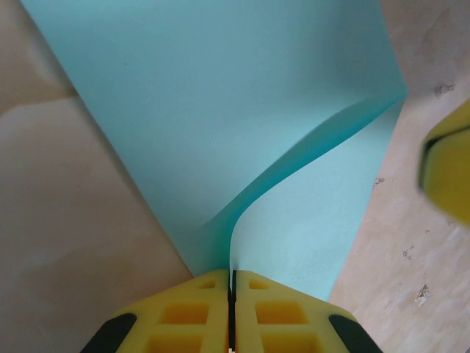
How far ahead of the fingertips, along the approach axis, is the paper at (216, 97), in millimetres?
9
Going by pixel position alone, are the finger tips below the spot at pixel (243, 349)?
no
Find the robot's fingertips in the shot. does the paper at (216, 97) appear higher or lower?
higher
